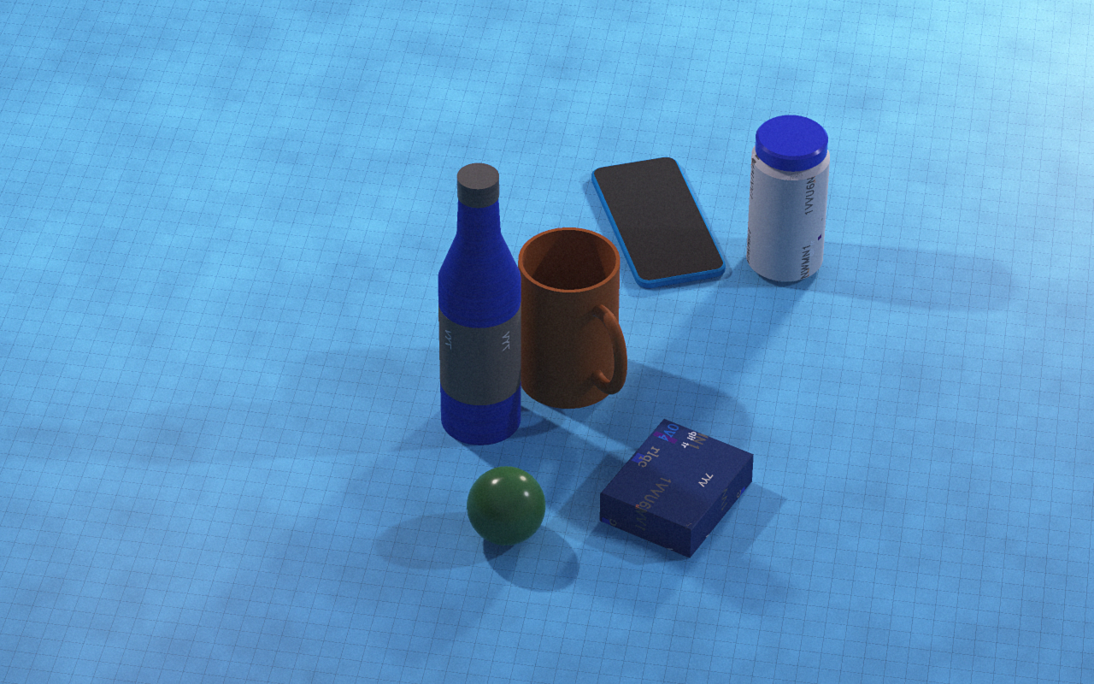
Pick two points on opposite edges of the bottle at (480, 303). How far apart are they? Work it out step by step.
Physical span ≈ 5.9 cm
Endpoints: (439, 304), (521, 303)
Span in pixels = √((521 − 439)² + (304 − 303)²) = 82 px
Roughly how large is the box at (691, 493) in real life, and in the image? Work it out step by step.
Physical span ≈ 8.2 cm
Endpoints: (624, 465), (729, 509)
Span in pixels = √((729 − 624)² + (509 − 465)²) = 114 px
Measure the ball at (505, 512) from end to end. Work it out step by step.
Physical span ≈ 5.6 cm
Endpoints: (505, 466), (505, 545)
Span in pixels = 545 − 466 = 79 px
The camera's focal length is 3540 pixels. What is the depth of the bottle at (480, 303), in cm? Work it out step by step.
Distance from the camera = focal length × physical span ÷ span in pixels = 3540 × 5.9 ÷ 82 = 254.7 cm
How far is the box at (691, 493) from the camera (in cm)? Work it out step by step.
Distance from the camera = focal length × physical span ÷ span in pixels = 3540 × 8.2 ÷ 114 = 254.6 cm
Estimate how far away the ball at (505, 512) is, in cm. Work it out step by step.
Distance from the camera = focal length × physical span ÷ span in pixels = 3540 × 5.6 ÷ 79 = 250.9 cm
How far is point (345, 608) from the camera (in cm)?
250.3
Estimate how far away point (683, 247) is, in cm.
279.4
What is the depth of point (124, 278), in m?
2.776
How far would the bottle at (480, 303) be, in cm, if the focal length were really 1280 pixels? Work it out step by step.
Distance from the camera = focal length × physical span ÷ span in pixels = 1280 × 5.9 ÷ 82 = 92.1 cm
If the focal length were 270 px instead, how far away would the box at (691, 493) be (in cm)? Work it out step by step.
Distance from the camera = focal length × physical span ÷ span in pixels = 270 × 8.2 ÷ 114 = 19.4 cm
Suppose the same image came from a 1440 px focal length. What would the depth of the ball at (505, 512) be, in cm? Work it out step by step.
Distance from the camera = focal length × physical span ÷ span in pixels = 1440 × 5.6 ÷ 79 = 102.1 cm
